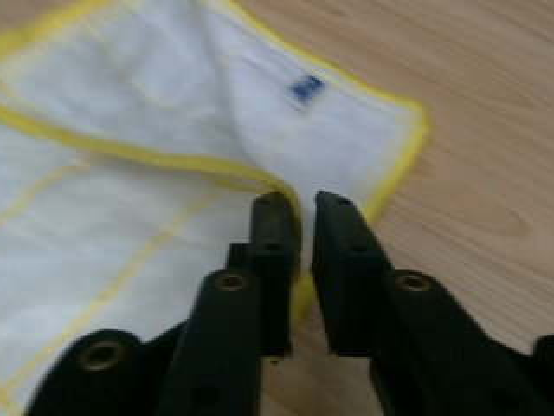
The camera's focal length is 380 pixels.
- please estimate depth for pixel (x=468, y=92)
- Somewhere near 176mm.
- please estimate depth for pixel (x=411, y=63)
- Somewhere near 181mm.
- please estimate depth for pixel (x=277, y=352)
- Somewhere near 82mm.
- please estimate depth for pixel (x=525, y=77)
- Somewhere near 183mm.
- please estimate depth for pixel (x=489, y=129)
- Somewhere near 167mm.
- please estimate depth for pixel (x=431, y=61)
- Somewhere near 183mm.
